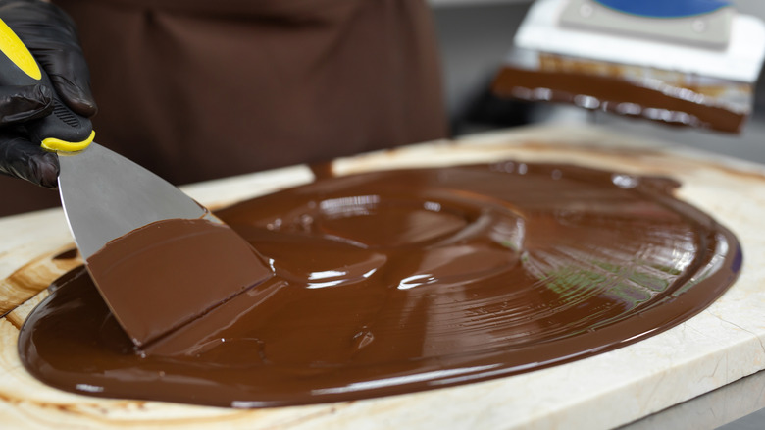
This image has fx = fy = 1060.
- Report the depth value at the spatula blade at column 151, row 245. (in meters) Digits only.
= 0.554
- How far apart are the spatula blade at column 151, row 245 and the stainless steel blade at column 114, row 197 in real space, point to point? (in meters) Digits only.
= 0.032
- Along its longest axis, how long is the dark brown chocolate at column 411, row 289? (in meters) Digits only.
= 0.393
- How far does the camera sit from the dark brown chocolate at column 411, row 289? (in meters) Digits only.
= 0.581
- What's the camera depth reading for the stainless steel blade at column 114, row 197? (in meters) Digits only.
= 0.556
